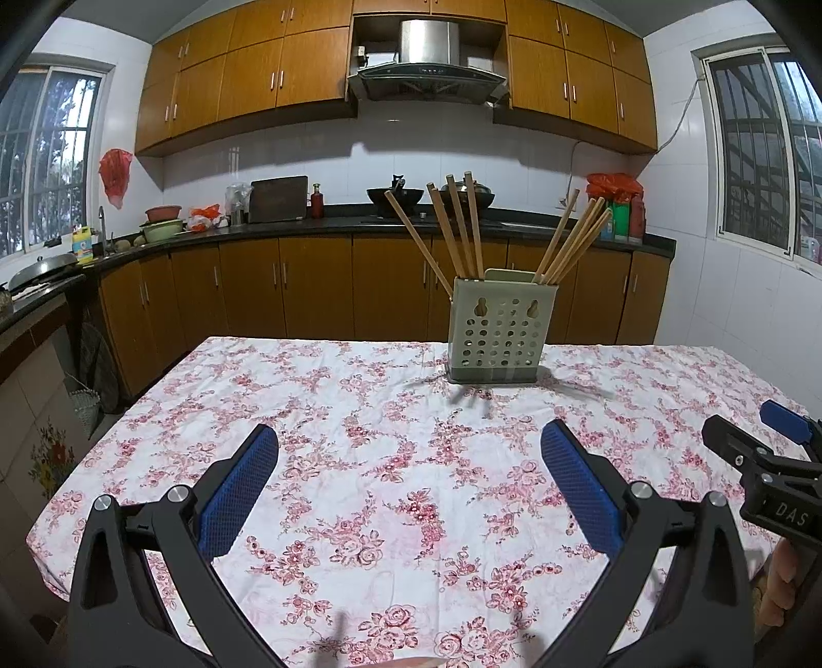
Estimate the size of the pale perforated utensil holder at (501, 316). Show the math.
Actual span: about 15.9 cm
Edges: (495, 383), (507, 269)
Span in pixels = sqrt((507 - 495)^2 + (383 - 269)^2) = 115 px
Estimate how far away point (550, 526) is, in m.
0.21
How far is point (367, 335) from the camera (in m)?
1.66
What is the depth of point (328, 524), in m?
0.21
